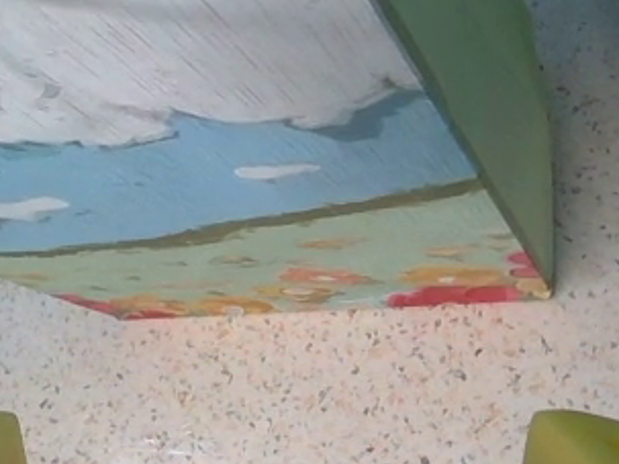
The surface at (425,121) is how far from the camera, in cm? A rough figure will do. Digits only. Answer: 17
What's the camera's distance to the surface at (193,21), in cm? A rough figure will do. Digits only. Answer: 13
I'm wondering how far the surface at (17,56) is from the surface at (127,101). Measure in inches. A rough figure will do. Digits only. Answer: 1
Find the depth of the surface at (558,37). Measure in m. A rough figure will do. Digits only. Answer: 0.36
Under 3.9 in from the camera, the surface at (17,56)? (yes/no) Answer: No.
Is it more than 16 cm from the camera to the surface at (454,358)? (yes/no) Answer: Yes.
